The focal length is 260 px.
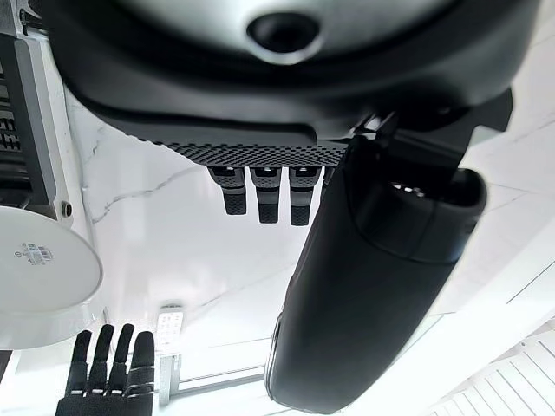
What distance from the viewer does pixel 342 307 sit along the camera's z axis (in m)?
0.078

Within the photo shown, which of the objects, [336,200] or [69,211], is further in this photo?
[69,211]

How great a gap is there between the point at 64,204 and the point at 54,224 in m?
0.143

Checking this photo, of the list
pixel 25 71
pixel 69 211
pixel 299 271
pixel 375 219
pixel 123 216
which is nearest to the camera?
pixel 375 219

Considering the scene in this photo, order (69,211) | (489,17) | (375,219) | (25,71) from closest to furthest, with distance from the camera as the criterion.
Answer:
(489,17) < (375,219) < (25,71) < (69,211)

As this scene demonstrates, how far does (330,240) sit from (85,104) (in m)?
0.069

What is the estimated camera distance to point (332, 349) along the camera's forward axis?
0.086 m

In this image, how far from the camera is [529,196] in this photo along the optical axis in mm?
838

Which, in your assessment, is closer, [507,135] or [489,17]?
[489,17]

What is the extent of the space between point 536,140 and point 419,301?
0.936 m

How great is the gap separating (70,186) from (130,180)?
4.73 inches

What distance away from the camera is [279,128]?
0.062 meters

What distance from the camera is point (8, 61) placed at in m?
0.296

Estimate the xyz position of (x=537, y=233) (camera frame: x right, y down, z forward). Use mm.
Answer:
(909, 53, 960)

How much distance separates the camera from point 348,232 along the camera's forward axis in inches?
2.73

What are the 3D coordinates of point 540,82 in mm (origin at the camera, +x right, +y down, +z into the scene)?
(599, -326, 615)

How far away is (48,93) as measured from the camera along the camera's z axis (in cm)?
35.3

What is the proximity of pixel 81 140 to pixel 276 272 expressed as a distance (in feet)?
2.218

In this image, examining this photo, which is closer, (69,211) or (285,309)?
(285,309)

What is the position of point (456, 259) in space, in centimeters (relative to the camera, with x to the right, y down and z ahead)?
(4.3, 1.0, 6.8)

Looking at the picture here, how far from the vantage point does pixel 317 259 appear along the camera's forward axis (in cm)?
7.8

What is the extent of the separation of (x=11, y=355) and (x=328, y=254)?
1.309 feet

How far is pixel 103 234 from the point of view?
0.631 meters
